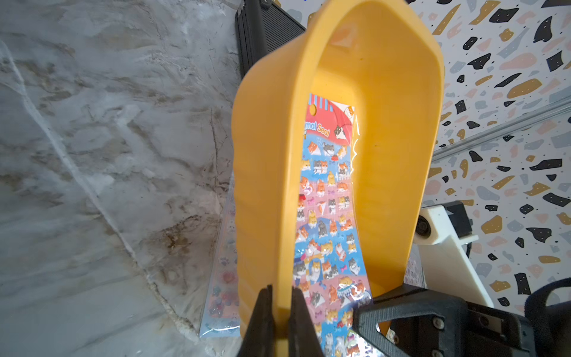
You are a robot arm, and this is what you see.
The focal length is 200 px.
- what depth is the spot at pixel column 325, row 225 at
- The spot at pixel column 325, row 225 sits about 145 mm away.
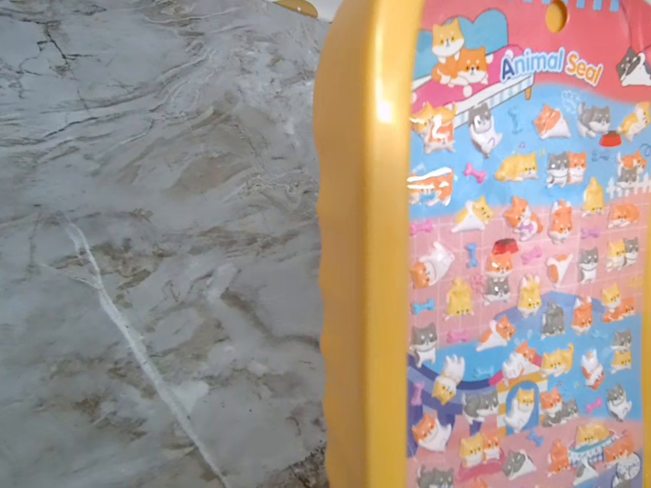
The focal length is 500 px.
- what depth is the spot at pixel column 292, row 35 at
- The spot at pixel column 292, row 35 sits about 512 mm away.
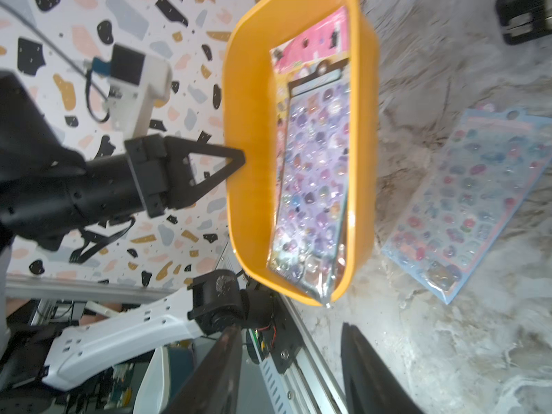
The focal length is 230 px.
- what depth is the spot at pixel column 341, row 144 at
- The spot at pixel column 341, row 144 sits about 196 mm away.
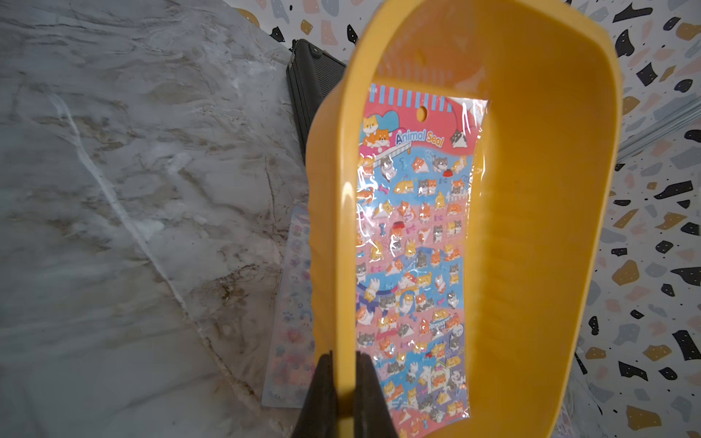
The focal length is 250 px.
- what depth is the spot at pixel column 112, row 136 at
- The spot at pixel column 112, row 136 sits about 211 mm away.
